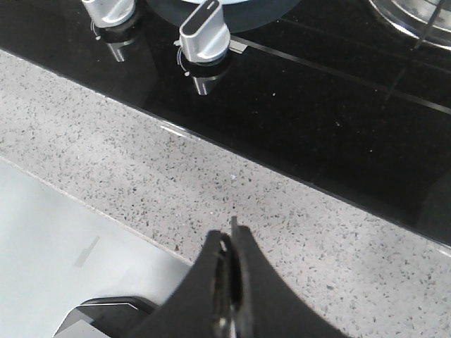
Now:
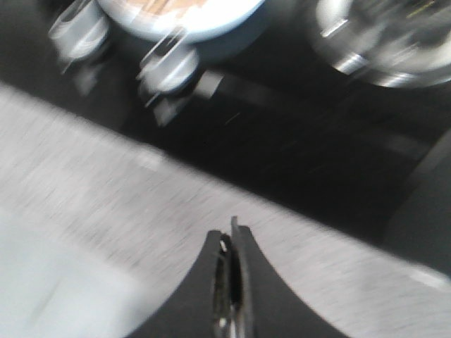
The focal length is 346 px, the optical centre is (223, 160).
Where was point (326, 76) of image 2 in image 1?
[379, 46]
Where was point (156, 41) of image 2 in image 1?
[195, 4]
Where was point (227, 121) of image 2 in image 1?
[269, 95]
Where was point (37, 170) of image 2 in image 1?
[76, 142]
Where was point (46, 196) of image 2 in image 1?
[86, 170]
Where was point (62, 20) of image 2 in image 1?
out of view
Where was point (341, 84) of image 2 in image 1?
[397, 55]
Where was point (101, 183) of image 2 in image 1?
[139, 158]
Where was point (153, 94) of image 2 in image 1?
[191, 64]
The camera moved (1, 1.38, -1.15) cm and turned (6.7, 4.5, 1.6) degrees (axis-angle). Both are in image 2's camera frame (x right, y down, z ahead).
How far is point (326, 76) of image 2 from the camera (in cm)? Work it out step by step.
In image 1: (379, 46)
Lens distortion: small
With the camera's turn undone = (379, 46) rotated by (-6.7, -4.5, -1.6) degrees = (341, 88)
Parallax in x = 341 − 326 = 15 px
Pixels from centre = 341 − 223 = 118 px
Depth = (focal length × move right − pixels from centre × move ahead) / parallax = (346 × 1 − 118 × (-1.15)) / 15 = (346 − (-135.7)) / 15 = 481.7 / 15 = 32.1 cm
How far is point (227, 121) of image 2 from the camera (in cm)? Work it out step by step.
In image 1: (269, 95)
Lens distortion: small
With the camera's turn undone = (269, 95) rotated by (-6.7, -4.5, -1.6) degrees = (240, 136)
Parallax in y = 136 − 121 = 15 px
Pixels from centre = 136 − 160 = -24 px
Depth = (focal length × move down − pixels from centre × move ahead) / parallax = (346 × 1.38 − (-24) × (-1.15)) / 15 = (477.48 − 27.6) / 15 = 449.88 / 15 = 30.0 cm
